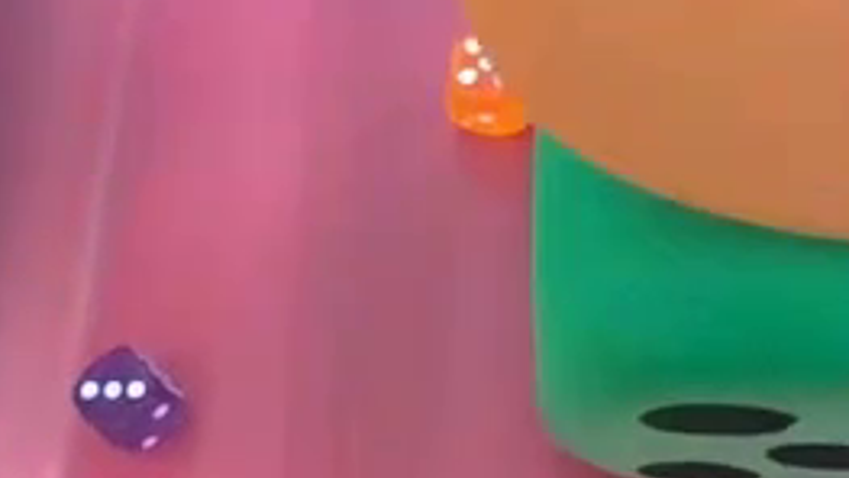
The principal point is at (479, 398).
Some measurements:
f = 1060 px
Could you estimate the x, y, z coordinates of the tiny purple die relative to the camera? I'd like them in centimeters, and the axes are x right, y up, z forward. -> (-5.8, -0.1, 17.8)
